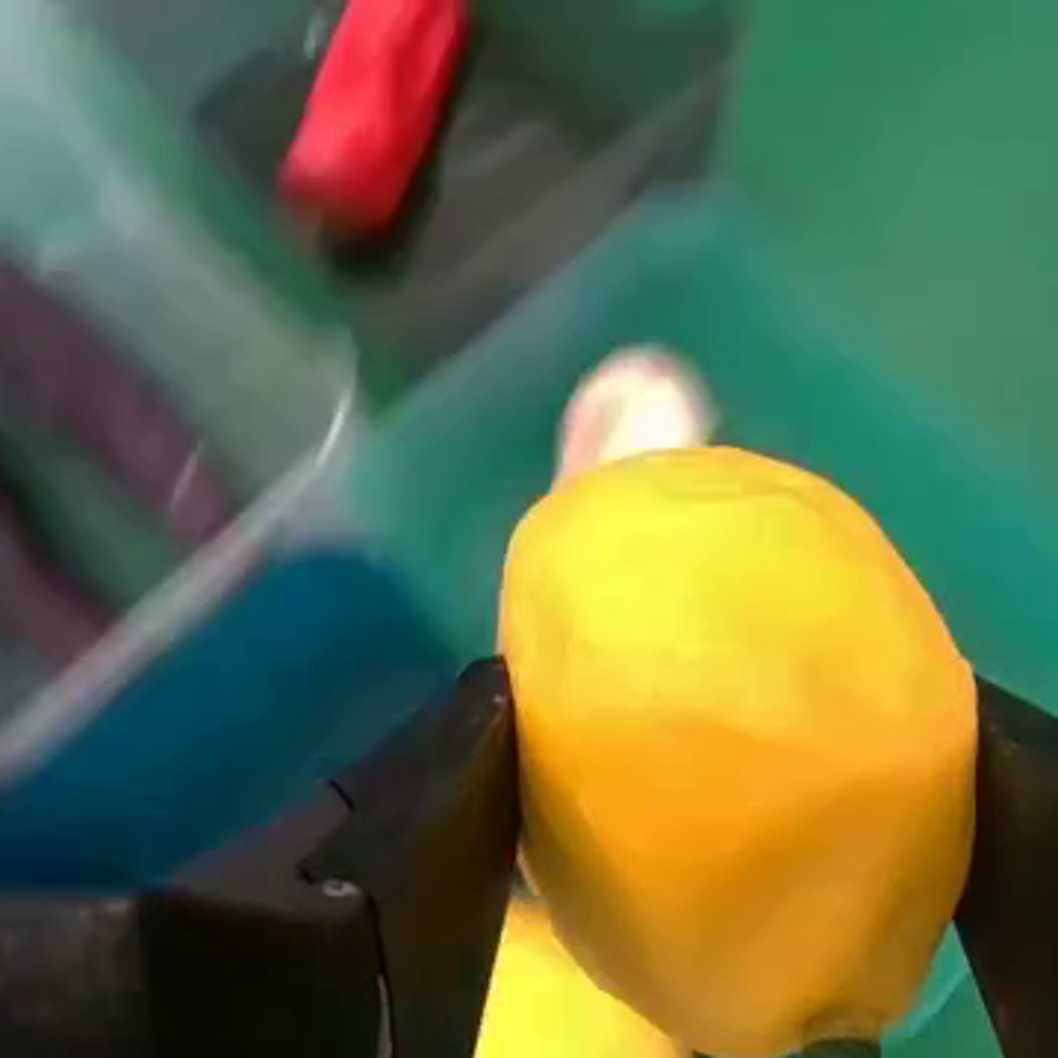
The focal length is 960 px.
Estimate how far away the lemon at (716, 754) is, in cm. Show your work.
True size: about 4.1 cm
Edge pixels: (523, 774), (975, 728)
Apparent size = sqrt((975 - 523)^2 + (774 - 728)^2) = 454 px
Distance = focal length * true size / apparent size = 960 * 4.1 / 454 = 8.7 cm
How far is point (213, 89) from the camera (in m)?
0.358
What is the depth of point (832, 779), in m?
0.080
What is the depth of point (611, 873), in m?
0.085
